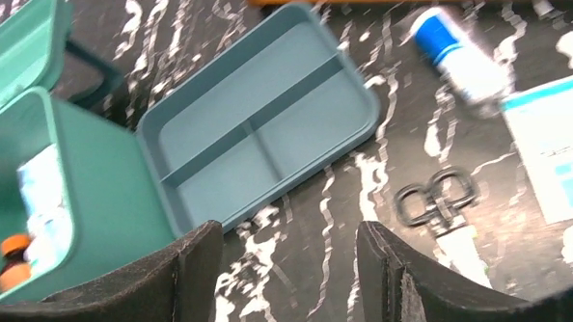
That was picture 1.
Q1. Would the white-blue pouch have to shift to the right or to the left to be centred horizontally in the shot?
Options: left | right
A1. left

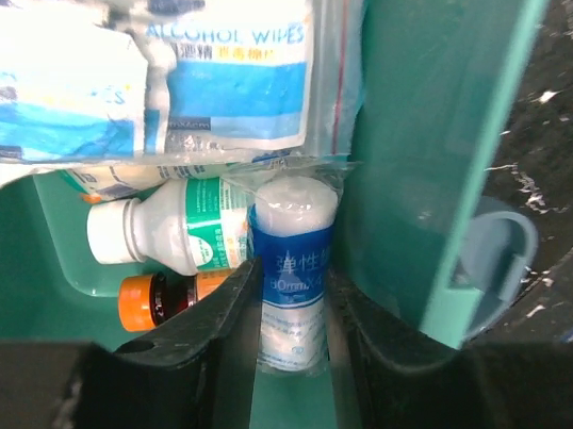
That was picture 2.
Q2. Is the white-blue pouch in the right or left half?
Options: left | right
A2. left

